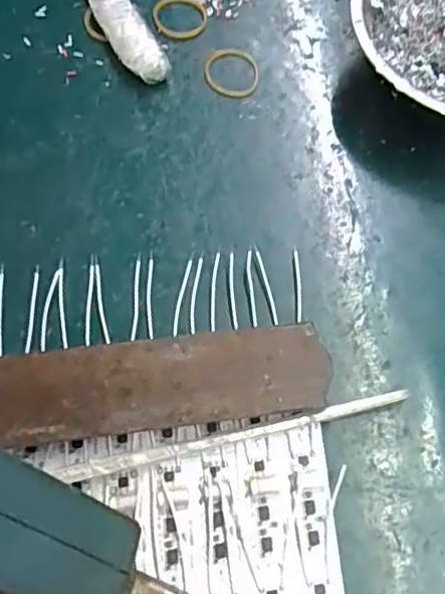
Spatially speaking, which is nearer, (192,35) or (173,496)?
(173,496)

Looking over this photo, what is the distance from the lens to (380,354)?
0.260 m

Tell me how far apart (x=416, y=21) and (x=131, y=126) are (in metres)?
0.160

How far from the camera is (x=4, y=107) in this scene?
314 mm

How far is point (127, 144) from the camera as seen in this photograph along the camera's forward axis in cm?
29.9

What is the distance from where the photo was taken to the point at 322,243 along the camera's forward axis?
0.275 metres

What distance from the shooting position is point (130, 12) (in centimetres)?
31.4

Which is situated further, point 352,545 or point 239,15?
point 239,15

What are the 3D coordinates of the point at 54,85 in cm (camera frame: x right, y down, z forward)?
(-8.5, -10.8, 31.6)

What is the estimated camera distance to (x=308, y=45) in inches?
12.39

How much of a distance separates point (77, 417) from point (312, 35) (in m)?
0.226

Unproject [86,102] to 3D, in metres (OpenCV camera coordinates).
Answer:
(-0.068, -0.098, 0.309)

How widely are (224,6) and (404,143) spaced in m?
0.124

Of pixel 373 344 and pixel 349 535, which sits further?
pixel 373 344

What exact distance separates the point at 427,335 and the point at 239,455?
0.098 m

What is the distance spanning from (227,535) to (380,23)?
0.248 m

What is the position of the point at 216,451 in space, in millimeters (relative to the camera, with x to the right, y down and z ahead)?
(-2, 62, 249)

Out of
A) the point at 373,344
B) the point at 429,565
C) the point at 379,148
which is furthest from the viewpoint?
the point at 379,148

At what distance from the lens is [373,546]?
0.237 metres

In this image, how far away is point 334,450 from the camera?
248 mm

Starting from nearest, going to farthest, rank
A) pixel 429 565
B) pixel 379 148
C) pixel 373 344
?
pixel 429 565 < pixel 373 344 < pixel 379 148

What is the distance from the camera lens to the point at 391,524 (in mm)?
239

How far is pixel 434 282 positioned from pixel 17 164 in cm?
20.8
